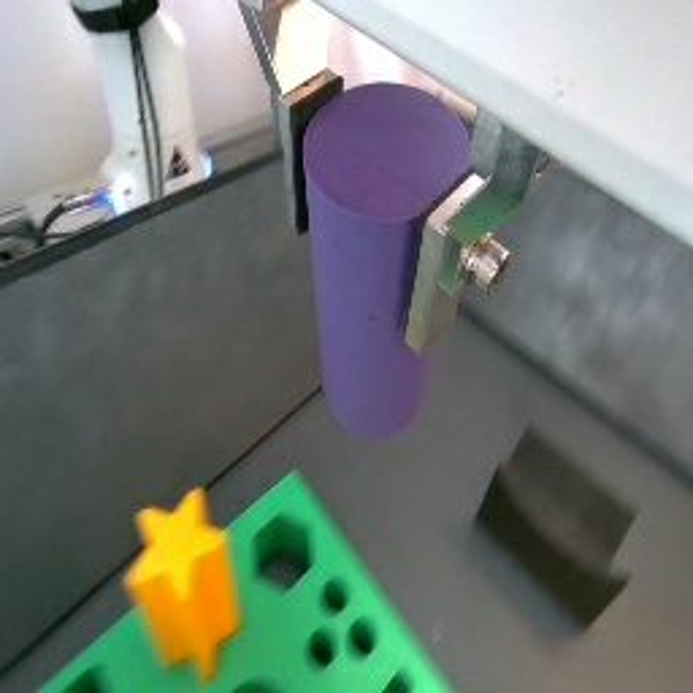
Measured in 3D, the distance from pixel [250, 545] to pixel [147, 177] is 40.5 cm.
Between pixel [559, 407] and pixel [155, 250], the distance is 50.1 cm.
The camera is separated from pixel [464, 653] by 37.0 cm.
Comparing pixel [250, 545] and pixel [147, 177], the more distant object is pixel [147, 177].
